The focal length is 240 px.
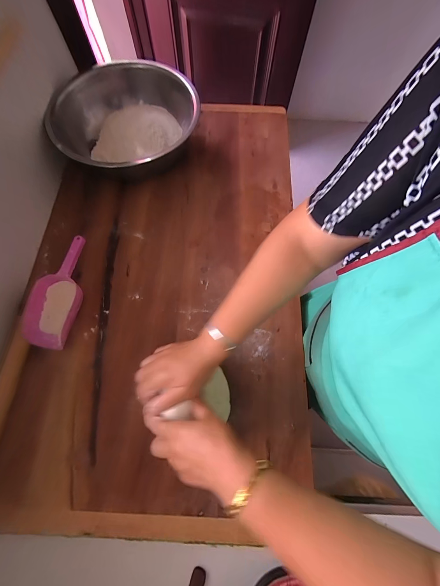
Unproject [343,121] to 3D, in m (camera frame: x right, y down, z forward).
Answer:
(0.949, -1.314, 1.826)

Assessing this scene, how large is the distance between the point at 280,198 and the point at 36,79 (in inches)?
31.59

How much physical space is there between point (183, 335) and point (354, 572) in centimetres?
37.9

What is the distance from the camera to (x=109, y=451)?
0.414 meters

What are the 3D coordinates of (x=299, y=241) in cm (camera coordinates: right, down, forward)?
(9.1, -5.9, 27.4)

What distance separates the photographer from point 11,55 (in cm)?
65.0

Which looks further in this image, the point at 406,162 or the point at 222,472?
the point at 222,472

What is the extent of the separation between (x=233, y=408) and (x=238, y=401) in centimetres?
1.5

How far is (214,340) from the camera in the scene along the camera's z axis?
0.329m

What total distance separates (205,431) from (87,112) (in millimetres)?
752

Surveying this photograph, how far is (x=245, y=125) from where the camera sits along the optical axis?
69.8 centimetres

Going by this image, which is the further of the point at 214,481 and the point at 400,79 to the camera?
the point at 400,79

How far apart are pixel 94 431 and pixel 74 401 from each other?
0.072m

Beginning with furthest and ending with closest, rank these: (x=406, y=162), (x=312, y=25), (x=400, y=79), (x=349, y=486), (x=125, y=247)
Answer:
1. (x=400, y=79)
2. (x=312, y=25)
3. (x=349, y=486)
4. (x=125, y=247)
5. (x=406, y=162)

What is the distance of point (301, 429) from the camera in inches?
17.42

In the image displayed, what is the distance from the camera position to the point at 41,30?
61.9cm

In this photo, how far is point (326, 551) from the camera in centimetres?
20.8

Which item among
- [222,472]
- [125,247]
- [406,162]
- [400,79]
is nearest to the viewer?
[406,162]

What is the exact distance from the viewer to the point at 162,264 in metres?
0.547

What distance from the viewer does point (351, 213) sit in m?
0.212

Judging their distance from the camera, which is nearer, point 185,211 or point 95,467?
point 95,467

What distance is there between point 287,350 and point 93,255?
0.493 metres

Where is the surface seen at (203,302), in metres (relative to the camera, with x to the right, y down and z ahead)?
(-0.036, 0.021, 0.518)
